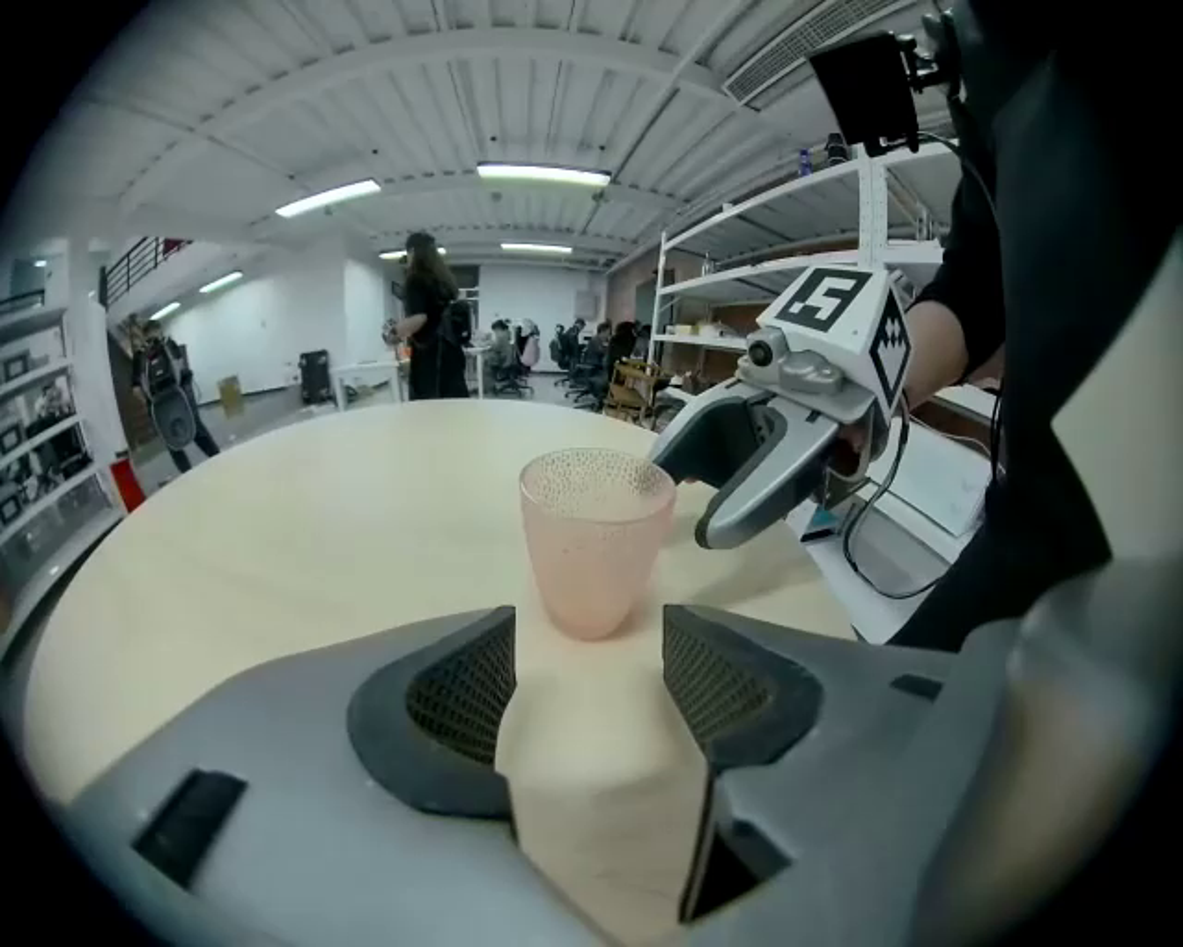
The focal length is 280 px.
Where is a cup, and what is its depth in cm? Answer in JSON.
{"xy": [594, 542], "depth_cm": 11.8}
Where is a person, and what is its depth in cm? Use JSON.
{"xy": [427, 313], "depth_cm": 139.8}
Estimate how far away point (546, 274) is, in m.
5.315
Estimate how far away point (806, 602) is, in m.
0.189
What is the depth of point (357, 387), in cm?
396.3
